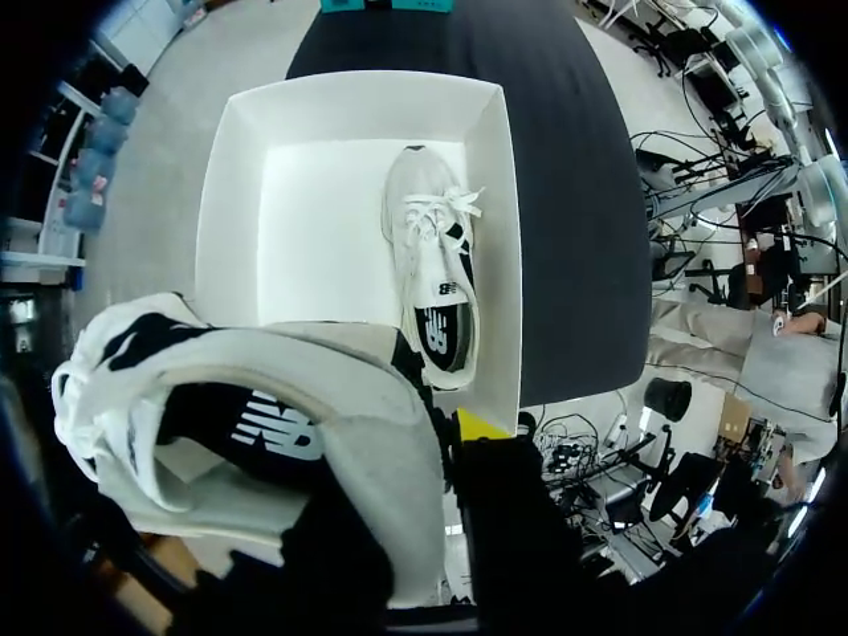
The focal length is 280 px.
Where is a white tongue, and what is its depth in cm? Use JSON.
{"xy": [433, 285], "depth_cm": 26.9}
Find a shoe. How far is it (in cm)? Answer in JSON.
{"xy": [428, 212], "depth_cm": 27.8}
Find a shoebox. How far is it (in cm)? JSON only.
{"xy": [293, 248], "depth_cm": 33.1}
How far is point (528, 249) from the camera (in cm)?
39.0
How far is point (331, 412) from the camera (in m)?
0.072
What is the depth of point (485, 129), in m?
0.280
